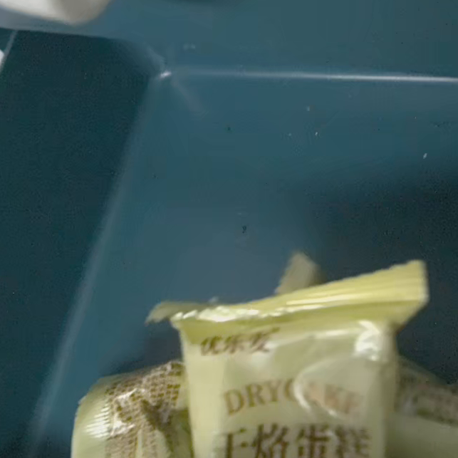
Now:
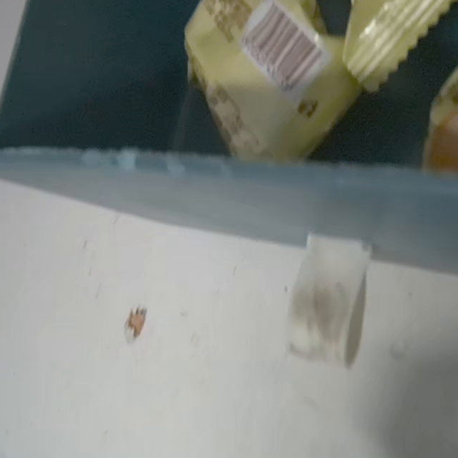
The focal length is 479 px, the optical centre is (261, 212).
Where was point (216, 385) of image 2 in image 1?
out of view
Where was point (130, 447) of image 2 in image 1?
out of view
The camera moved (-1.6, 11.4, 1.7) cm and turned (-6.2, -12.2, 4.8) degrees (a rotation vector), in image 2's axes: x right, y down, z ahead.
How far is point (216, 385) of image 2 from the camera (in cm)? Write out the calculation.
Same point in image 1: out of view, so can't triangulate
Estimated depth: about 14.2 cm
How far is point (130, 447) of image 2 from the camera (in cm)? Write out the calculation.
Same point in image 1: out of view, so can't triangulate
Estimated depth: about 15.5 cm
